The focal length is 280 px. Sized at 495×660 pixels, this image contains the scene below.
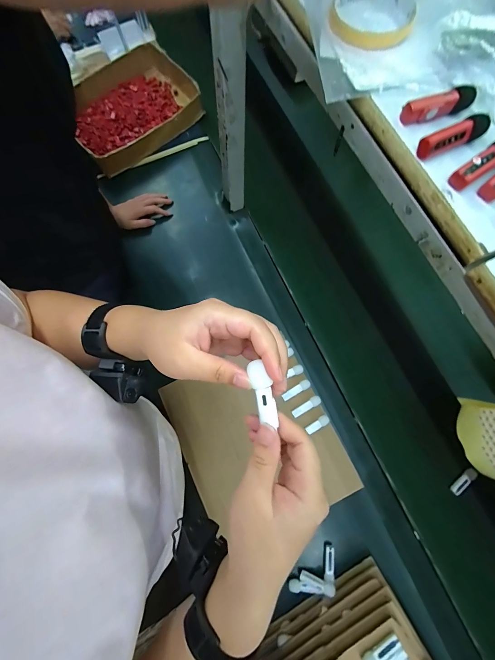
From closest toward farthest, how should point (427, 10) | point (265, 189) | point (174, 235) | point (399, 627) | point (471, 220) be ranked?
point (471, 220) → point (427, 10) → point (399, 627) → point (174, 235) → point (265, 189)

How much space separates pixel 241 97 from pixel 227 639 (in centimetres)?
66.8

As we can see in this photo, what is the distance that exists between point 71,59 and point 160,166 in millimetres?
468

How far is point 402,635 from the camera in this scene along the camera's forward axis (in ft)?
1.407

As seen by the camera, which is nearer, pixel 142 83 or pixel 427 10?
pixel 427 10

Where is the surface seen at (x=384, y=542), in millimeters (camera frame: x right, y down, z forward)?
(278, 432, 558)

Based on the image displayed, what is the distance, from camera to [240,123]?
50.9 centimetres

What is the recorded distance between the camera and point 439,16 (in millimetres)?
257

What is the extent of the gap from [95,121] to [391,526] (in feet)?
4.105

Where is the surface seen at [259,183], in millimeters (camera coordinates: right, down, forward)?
(38, -449, 845)

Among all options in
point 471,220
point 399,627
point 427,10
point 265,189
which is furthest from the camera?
point 265,189

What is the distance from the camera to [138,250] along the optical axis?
0.734 meters

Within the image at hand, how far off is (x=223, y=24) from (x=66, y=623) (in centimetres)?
63.7

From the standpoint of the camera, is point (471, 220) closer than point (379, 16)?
Yes

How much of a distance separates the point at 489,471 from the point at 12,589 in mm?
417

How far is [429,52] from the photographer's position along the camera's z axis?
25.3cm

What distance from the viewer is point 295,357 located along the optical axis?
59.0 cm

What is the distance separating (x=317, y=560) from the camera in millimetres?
554

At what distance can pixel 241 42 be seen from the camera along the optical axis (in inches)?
15.50

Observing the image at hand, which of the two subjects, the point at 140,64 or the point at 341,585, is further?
the point at 140,64

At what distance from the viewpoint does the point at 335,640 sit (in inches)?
17.85

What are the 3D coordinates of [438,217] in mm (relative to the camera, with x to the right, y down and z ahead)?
(162, -96, 234)

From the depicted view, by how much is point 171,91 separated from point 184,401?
89.7cm
